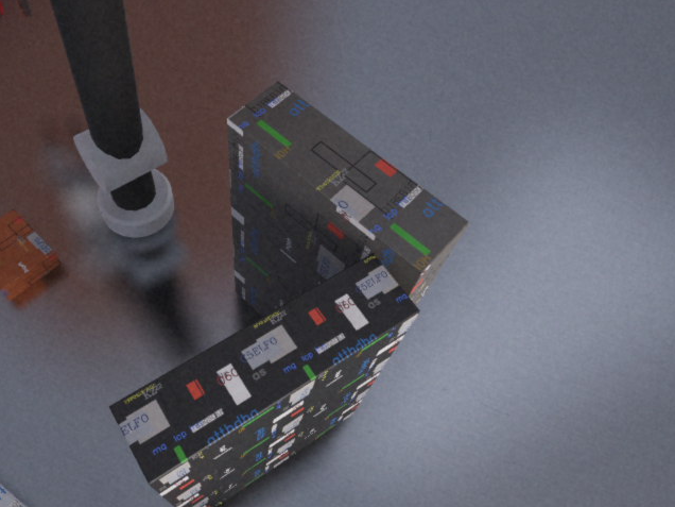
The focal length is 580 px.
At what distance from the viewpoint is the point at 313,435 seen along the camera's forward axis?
22.68 inches

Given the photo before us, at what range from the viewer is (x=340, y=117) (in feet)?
2.757

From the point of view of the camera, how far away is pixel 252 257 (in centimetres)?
57.4

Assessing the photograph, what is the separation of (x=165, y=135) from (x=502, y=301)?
496mm

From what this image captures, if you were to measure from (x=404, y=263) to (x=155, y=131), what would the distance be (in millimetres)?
351

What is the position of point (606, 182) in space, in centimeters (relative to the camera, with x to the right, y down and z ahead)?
(37.3, -9.9, 84.4)

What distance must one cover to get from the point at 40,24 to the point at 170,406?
77.1 centimetres

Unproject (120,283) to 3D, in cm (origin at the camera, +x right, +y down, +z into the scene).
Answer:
(-25.9, 3.5, 67.1)

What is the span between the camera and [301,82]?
2.836 ft

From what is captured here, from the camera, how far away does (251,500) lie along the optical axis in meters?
0.578

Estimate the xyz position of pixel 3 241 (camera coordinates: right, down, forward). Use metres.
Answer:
(-0.389, -0.014, 0.644)

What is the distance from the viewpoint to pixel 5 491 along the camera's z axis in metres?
0.537

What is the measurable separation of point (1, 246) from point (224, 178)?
0.929 feet

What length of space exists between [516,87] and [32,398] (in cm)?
79.2

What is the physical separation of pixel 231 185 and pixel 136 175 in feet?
0.599

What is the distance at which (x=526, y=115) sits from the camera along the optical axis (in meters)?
0.888

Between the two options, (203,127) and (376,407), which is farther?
(203,127)

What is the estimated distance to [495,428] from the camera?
0.650m

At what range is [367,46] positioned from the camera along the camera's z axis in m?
0.919
